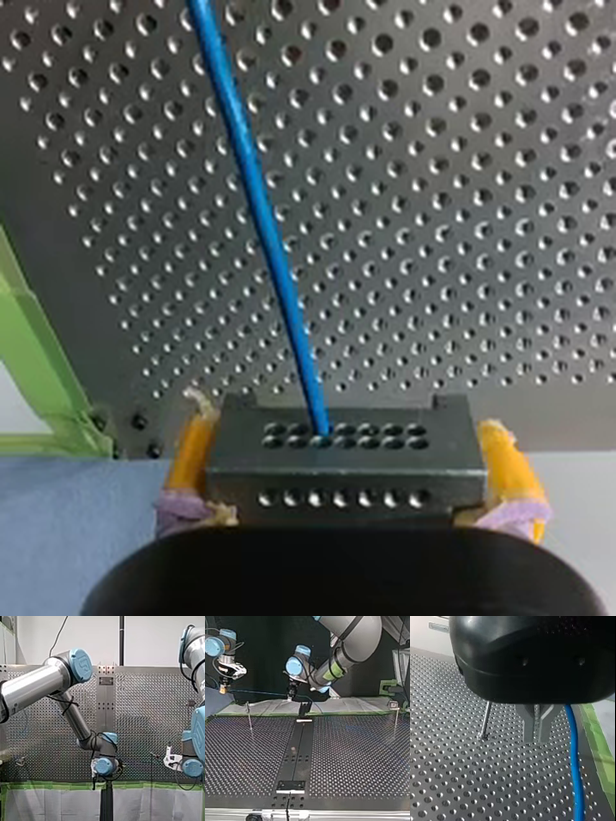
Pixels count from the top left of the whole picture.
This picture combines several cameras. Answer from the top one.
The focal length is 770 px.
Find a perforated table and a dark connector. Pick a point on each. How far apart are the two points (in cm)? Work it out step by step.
Perforated table: pixel (584, 193), depth ≈ 37.1 cm
Dark connector: pixel (342, 488), depth ≈ 11.2 cm
Offset across the image ≈ 14.7 cm
Depth offset = 37.1 - 11.2 = 25.9 cm
Total distance = sqrt(offset across the image^2 + depth offset^2) = sqrt(14.7^2 + 25.9^2) = 29.8 cm
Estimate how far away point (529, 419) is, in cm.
48.2
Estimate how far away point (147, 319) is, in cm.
45.5
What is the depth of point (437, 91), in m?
0.347
